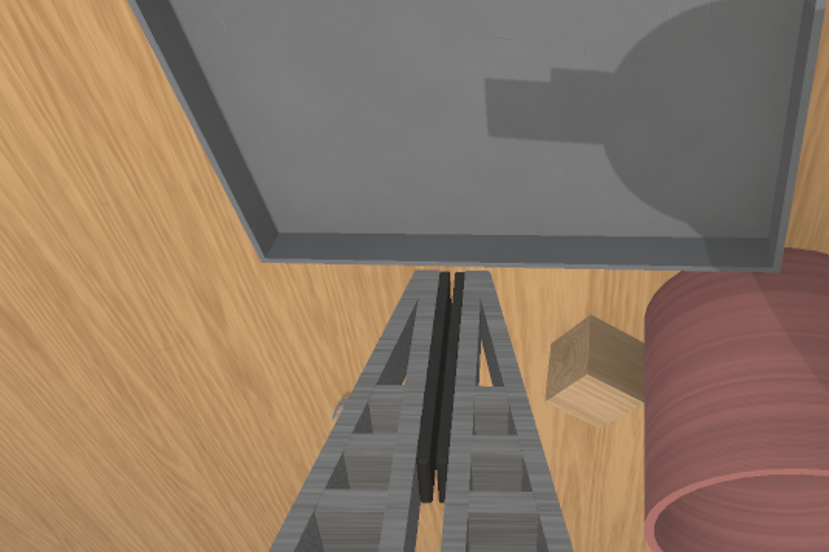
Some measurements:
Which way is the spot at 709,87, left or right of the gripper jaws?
From what I can see, right.

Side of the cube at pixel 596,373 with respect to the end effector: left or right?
Right, as far as I can tell.

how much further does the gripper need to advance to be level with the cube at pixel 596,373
Around 8.3 centimeters to go.

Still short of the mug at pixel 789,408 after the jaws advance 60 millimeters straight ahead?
nope

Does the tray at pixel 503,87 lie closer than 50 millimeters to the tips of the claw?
nope

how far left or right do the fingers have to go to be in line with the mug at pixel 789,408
8.6 centimeters right, roughly.

